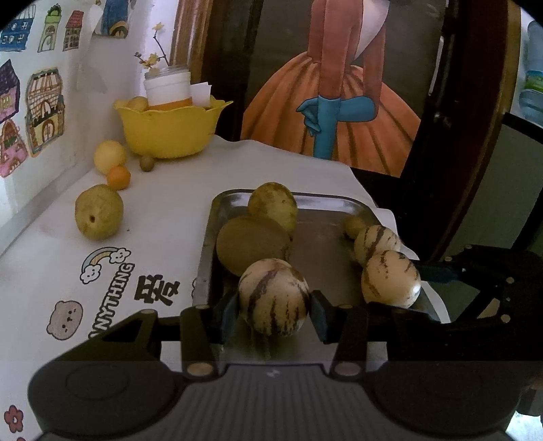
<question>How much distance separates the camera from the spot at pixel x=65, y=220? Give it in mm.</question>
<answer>That's 223mm.</answer>
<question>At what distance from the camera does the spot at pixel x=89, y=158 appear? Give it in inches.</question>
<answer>12.4in, roughly.</answer>
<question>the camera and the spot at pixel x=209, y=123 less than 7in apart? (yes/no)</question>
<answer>No</answer>
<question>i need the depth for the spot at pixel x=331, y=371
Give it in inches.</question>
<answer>Looks like 2.2in.</answer>
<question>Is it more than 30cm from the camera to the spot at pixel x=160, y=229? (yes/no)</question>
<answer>No</answer>
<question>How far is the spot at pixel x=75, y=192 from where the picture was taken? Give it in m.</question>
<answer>0.270m or so.</answer>
